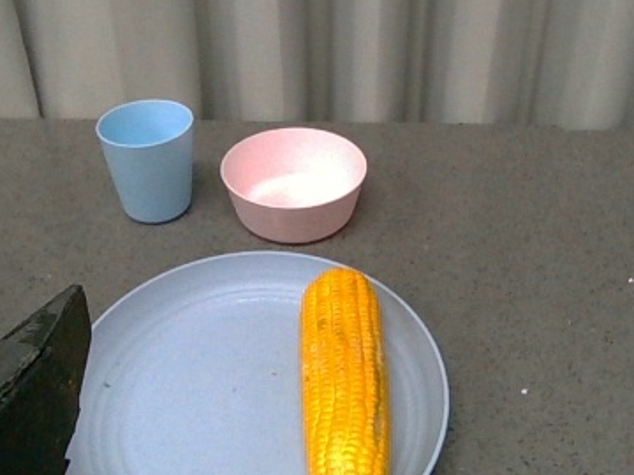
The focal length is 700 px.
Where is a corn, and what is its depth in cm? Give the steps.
Pixel: (344, 387)
Edge pixels: (301, 398), (389, 393)
Apparent span = sqrt((389 - 301)^2 + (398 - 393)^2) = 88 px
Physical span: about 4.8 cm
Distance = focal length * physical span / apparent span = 700 * 4.8 / 88 = 38.2 cm
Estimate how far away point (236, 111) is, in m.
0.758
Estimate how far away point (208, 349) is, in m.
0.454
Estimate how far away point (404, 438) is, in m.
0.384
